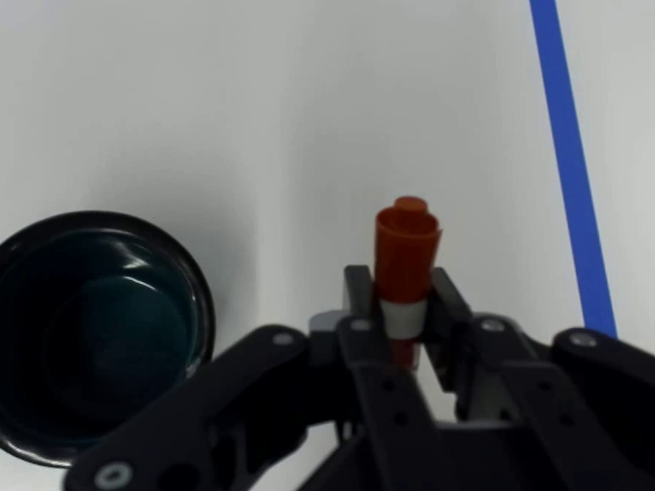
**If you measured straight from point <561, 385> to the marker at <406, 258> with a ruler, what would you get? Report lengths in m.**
0.058

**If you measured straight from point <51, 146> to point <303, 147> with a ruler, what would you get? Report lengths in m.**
0.160

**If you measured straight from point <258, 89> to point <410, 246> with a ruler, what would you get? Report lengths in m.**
0.254

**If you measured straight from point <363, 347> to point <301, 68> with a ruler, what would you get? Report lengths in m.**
0.301

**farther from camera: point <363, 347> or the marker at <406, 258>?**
marker at <406, 258>

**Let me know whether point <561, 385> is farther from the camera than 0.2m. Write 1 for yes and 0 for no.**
0

